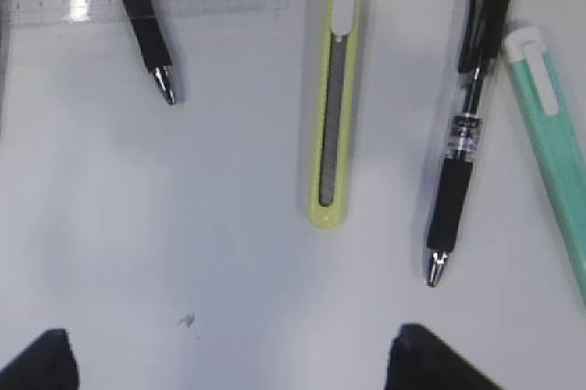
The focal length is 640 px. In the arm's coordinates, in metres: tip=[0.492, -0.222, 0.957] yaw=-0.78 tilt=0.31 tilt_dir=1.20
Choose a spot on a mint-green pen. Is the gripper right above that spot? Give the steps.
Mint-green pen: at (565, 182)
Going straight down, the gripper lands at: (265, 213)
Gap right in the image ~ 0.120 m
Gap up in the image ~ 0.016 m
Image right, in the arm's axes = (cos(yaw), sin(yaw)) = (cos(-0.78), sin(-0.78)) = (0.711, -0.703)
Image up, in the arm's axes = (-sin(yaw), cos(yaw)) = (0.703, 0.711)
Move = gap right * image right + gap up * image up = 0.120 * (0.711, -0.703) + 0.016 * (0.703, 0.711) = (0.097, -0.073) m
Target = tip + move = (0.492, -0.222) + (0.097, -0.073) = (0.589, -0.295) m
Length of the move = sqrt(0.097**2 + (-0.073)**2) = 0.121 m
Lined up (within 0.02 m)? 0.121 >= 0.02, so no
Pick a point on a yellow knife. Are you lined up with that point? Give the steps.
Yellow knife: at (337, 88)
Going straight down, the gripper lands at: (265, 213)
Gap right in the image ~ 0.029 m
Gap up in the image ~ 0.054 m
Image right, in the arm's axes = (cos(yaw), sin(yaw)) = (cos(-0.78), sin(-0.78)) = (0.711, -0.703)
Image up, in the arm's axes = (-sin(yaw), cos(yaw)) = (0.703, 0.711)
Move = gap right * image right + gap up * image up = 0.029 * (0.711, -0.703) + 0.054 * (0.703, 0.711) = (0.059, 0.018) m
Target = tip + move = (0.492, -0.222) + (0.059, 0.018) = (0.551, -0.204) m
Length of the move = sqrt(0.059**2 + 0.018**2) = 0.062 m
Lined up (within 0.02 m)? 0.062 >= 0.02, so no
